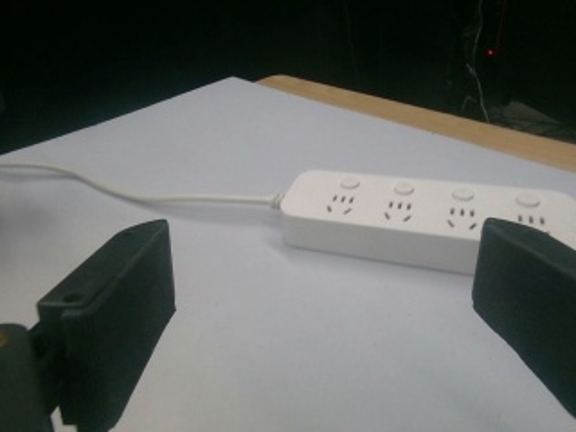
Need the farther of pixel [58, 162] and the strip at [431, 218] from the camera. My answer is pixel [58, 162].
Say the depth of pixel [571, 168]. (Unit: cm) It's about 38.9 centimetres away.
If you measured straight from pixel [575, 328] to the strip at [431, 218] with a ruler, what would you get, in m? Close to 0.202 metres.
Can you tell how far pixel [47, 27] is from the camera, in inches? Approximately 24.6 inches.
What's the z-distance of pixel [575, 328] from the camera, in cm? Looks like 6.9 centimetres.
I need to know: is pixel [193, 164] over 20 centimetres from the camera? yes
